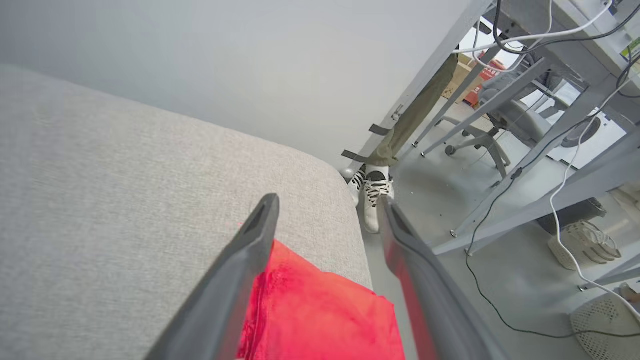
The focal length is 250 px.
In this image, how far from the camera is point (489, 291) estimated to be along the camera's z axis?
3.374ft

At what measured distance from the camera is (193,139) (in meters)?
0.317

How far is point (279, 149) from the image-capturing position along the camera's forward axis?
0.394 meters

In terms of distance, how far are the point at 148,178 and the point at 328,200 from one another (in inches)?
9.05

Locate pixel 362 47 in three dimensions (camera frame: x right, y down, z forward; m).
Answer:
(0.078, -0.236, 0.435)

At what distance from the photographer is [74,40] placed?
438 millimetres

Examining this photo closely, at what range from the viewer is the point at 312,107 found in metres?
0.530

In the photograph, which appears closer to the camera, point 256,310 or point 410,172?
point 256,310

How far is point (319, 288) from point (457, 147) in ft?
6.222

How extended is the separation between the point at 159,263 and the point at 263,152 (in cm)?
20.2

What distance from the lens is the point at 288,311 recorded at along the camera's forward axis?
197 mm

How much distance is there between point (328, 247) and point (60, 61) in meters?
0.647

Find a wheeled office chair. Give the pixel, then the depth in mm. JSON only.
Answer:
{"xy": [515, 125], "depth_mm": 1413}

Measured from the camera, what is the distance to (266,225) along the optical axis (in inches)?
3.49

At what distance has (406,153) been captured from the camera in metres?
1.492

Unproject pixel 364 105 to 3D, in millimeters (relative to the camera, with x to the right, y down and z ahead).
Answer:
(97, -158, 520)

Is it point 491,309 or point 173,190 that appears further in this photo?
point 491,309

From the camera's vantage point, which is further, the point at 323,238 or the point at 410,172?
the point at 410,172
